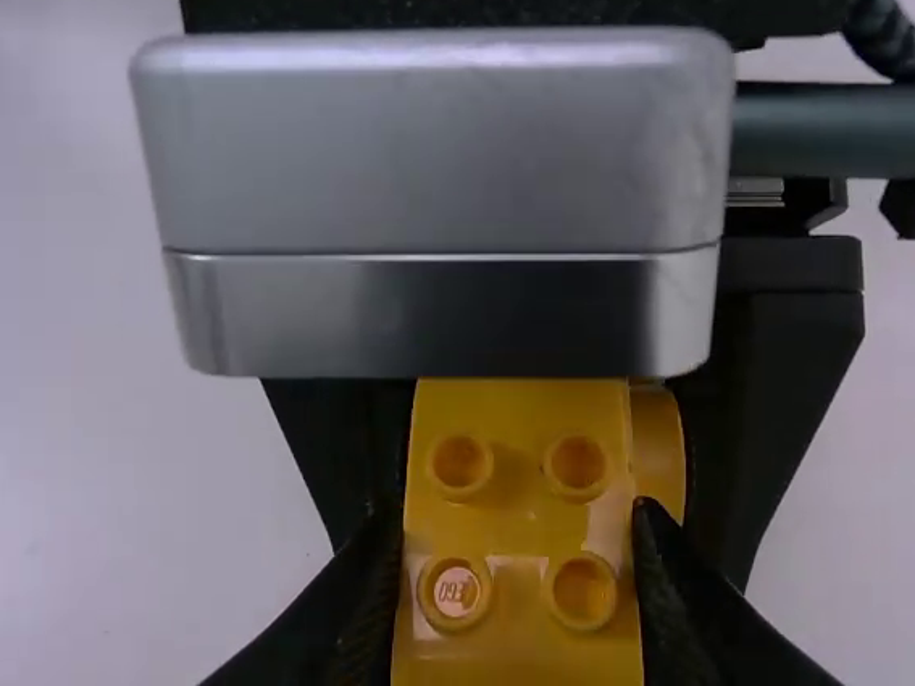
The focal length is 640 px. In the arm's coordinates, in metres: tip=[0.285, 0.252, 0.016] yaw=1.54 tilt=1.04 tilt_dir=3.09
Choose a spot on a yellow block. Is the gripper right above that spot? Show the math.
Yellow block: at (518, 525)
Going straight down, the gripper lands at: (516, 538)
Error right in the picture ≈ 0.000 m
Error up in the picture ≈ -0.001 m
Picture right, in the arm's axes = (cos(yaw), sin(yaw)) = (cos(1.54), sin(1.54)) = (0.031, 1.000)
Picture up, in the arm's axes = (-sin(yaw), cos(yaw)) = (-1.000, 0.031)
Move = error right · picture right + error up · picture up = 0.000 · (0.031, 1.000) + (-0.001) · (-1.000, 0.031) = (0.001, 0.000) m
New position = tip + move = (0.285, 0.252) + (0.001, 0.000) = (0.286, 0.252) m
Distance to move = √(0.001² + 0.000²) = 0.001 m
Lined up (within 0.02 m)? 0.001 < 0.02, so yes
